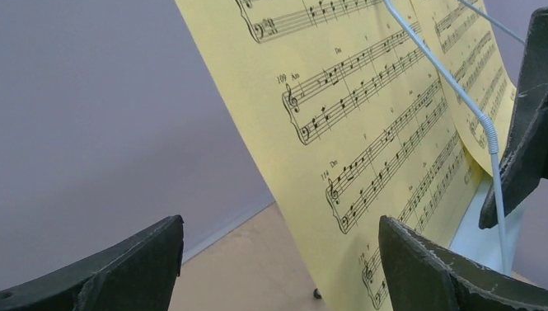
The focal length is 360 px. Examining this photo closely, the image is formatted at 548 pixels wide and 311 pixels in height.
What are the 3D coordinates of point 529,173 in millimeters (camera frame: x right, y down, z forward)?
(139, 10, 182)

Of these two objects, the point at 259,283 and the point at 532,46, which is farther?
the point at 259,283

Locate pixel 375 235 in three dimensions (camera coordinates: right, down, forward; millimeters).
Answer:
(49, 38, 166)

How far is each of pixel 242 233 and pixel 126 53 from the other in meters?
0.46

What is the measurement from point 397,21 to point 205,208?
0.66 m

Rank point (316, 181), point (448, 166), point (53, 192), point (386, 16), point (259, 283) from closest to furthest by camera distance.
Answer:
point (316, 181), point (386, 16), point (448, 166), point (53, 192), point (259, 283)

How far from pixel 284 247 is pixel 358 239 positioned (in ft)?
2.16

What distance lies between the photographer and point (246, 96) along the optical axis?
0.13 meters

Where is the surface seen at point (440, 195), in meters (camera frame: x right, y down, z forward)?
(0.109, 0.026, 0.222)

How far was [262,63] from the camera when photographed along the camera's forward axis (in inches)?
5.37

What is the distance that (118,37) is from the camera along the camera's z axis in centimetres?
52.7

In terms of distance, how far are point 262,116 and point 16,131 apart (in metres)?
0.49

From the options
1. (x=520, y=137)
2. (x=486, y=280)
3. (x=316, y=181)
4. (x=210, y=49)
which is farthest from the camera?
(x=520, y=137)

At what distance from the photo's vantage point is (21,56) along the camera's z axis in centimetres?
46.3

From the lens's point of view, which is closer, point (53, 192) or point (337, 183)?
point (337, 183)

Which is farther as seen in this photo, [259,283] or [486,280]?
[259,283]

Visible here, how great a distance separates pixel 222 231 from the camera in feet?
2.74

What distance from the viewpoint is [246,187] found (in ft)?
2.85

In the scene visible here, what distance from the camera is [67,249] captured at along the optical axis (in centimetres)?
60.6

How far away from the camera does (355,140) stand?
16.9 cm

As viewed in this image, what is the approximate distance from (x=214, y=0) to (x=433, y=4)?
20.8 cm

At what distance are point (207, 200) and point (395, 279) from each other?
0.70 meters

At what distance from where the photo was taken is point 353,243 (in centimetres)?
15.4
